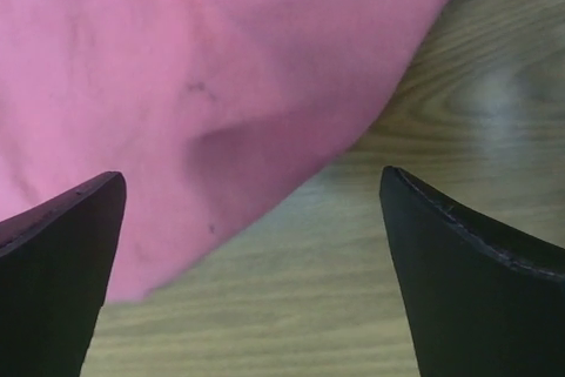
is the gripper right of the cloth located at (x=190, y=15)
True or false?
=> true
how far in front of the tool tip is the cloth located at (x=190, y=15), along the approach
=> 5.9 centimeters
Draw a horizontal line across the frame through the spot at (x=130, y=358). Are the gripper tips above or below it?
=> above
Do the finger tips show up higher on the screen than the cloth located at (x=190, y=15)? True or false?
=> false
